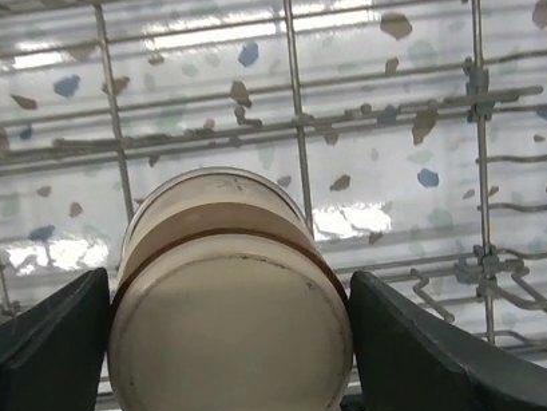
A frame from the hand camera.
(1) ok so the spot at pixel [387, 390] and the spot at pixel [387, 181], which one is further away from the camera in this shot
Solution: The spot at pixel [387, 181]
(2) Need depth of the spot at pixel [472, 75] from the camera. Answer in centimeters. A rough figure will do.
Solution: Roughly 32 centimeters
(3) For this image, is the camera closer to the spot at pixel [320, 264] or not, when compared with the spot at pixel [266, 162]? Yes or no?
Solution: Yes
